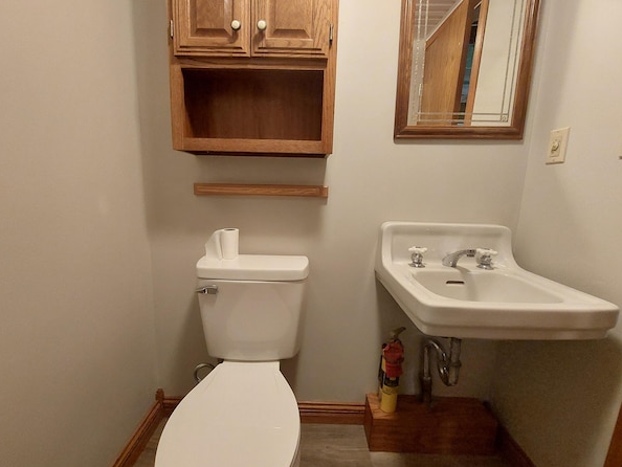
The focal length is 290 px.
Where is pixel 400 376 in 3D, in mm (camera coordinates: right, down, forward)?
(384, 616, 1254)

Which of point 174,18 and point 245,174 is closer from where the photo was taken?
point 174,18

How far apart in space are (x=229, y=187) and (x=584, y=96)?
1185 millimetres

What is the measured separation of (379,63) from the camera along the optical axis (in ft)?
3.51

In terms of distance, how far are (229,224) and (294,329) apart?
19.1 inches

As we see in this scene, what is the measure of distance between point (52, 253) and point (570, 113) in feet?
5.14

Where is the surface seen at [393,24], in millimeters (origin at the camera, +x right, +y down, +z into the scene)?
(293, -747, 1048)

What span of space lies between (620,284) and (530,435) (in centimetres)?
67

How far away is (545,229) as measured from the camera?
103 cm

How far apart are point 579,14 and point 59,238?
166 centimetres

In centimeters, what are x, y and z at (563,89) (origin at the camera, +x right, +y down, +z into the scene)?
(83, -47, 97)

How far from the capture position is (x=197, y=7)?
0.87 m

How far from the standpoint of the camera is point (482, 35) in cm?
107

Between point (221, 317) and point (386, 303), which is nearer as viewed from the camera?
point (221, 317)

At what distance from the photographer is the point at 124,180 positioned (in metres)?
1.01

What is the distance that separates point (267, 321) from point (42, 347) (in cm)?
61

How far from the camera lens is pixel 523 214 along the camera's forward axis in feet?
3.75

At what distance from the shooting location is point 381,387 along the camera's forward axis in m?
1.21

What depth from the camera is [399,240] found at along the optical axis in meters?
1.15

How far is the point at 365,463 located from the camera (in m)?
1.12
